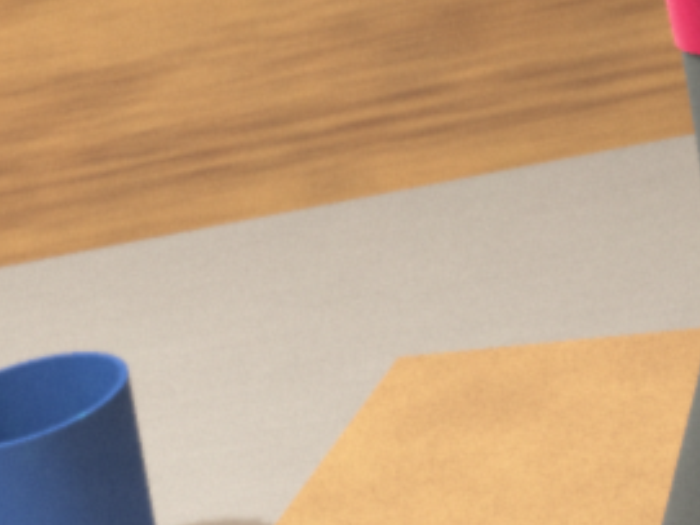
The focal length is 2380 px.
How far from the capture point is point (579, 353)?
0.84 metres

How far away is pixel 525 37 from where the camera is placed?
1278 millimetres

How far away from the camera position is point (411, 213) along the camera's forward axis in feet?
4.20

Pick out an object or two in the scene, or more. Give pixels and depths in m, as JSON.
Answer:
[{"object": "cup", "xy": [55, 508], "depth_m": 0.841}]

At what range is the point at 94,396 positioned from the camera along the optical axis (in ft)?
2.95
